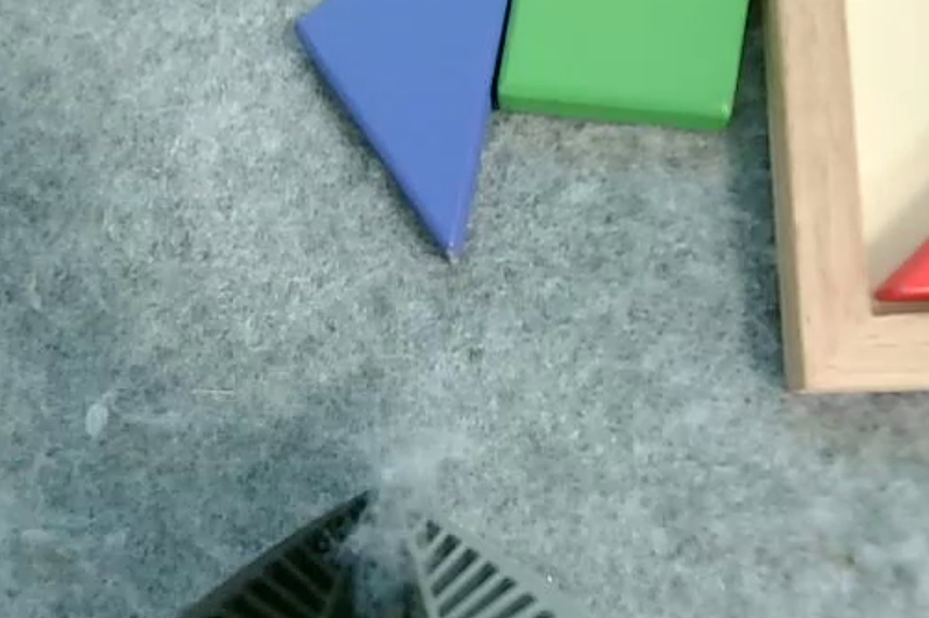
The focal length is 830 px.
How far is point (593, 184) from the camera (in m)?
0.135
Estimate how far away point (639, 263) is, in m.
0.132
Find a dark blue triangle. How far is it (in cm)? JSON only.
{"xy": [421, 73], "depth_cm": 13.4}
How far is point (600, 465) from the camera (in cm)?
12.9
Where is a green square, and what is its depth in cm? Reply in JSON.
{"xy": [628, 26], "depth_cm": 12.8}
